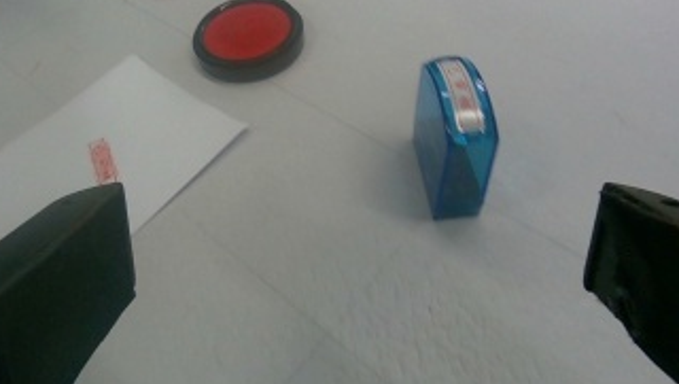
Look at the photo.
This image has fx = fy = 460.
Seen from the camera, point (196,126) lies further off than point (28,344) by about 19.3 cm.
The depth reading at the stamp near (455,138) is 17.1 cm.
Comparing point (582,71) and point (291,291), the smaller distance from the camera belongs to point (291,291).
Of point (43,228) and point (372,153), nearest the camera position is point (43,228).
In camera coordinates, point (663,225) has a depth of 7.5 cm.
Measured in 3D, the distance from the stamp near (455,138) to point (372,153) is 6.9 cm.
